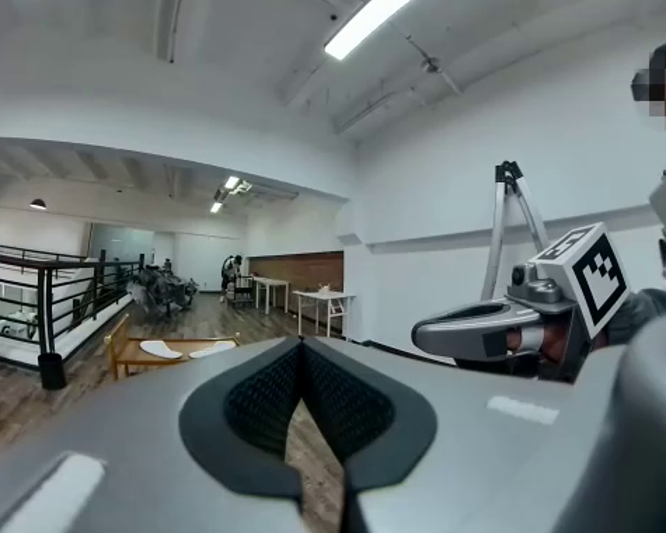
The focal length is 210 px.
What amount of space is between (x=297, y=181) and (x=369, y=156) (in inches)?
47.62

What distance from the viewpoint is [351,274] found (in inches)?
125.16

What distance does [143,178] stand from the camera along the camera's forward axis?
4238 millimetres

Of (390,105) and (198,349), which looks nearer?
(198,349)

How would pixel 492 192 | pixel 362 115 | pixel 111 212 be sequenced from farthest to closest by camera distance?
pixel 111 212 > pixel 362 115 > pixel 492 192

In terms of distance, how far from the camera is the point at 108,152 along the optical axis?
3.709ft

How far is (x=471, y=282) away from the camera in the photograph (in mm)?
2052

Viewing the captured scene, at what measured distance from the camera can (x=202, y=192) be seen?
5.41m

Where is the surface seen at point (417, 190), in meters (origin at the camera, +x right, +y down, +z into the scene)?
(1.007, -0.867, 2.340)

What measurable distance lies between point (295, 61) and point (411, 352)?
3711 mm

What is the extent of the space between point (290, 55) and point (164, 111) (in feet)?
4.96

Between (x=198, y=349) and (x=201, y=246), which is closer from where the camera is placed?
(x=198, y=349)

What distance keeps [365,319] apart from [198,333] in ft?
8.41

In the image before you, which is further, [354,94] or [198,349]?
[354,94]

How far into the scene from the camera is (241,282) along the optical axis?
5.79 metres

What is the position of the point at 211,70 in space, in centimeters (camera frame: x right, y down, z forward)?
(-136.1, -227.6, 156.9)

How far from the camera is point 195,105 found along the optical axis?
1558mm

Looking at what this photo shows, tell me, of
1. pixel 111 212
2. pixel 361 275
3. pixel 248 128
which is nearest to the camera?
pixel 248 128

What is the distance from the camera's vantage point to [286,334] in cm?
345.3

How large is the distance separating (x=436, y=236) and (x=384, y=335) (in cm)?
145.3

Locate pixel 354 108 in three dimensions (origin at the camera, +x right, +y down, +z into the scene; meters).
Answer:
(0.357, -2.128, 2.429)

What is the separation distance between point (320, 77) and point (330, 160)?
1111mm

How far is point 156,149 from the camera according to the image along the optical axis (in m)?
1.38
